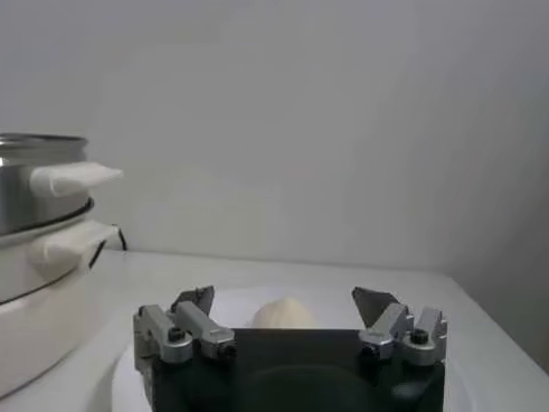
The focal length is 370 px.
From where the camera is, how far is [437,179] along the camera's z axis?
2.044 feet

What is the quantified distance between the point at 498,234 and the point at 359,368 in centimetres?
60.3

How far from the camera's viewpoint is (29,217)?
29.4 centimetres

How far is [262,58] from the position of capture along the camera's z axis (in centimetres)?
61.6

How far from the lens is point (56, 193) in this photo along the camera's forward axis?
297 millimetres

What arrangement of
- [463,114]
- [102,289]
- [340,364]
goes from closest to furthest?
[340,364], [102,289], [463,114]

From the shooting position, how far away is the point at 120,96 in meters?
0.66

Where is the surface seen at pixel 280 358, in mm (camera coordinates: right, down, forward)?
(2, 60, 145)

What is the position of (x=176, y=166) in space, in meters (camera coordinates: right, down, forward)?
(-0.181, -0.073, 0.668)

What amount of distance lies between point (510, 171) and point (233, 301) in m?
0.50

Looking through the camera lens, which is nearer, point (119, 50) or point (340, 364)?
point (340, 364)

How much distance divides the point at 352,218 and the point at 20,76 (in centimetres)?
66.7

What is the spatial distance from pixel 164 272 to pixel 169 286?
0.06m

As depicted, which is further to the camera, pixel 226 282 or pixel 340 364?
pixel 226 282

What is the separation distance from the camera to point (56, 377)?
1.143 ft

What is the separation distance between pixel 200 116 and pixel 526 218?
1.916ft

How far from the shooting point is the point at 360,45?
593 millimetres

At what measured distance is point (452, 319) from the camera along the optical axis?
20.54 inches

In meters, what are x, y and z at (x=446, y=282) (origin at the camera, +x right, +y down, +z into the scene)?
(0.304, 0.135, 0.648)

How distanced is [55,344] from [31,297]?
0.06 metres

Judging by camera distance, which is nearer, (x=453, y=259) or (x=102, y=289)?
(x=102, y=289)

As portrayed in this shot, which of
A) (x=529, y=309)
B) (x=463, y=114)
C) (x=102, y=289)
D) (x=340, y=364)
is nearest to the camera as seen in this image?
(x=340, y=364)

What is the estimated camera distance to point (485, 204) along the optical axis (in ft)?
2.04
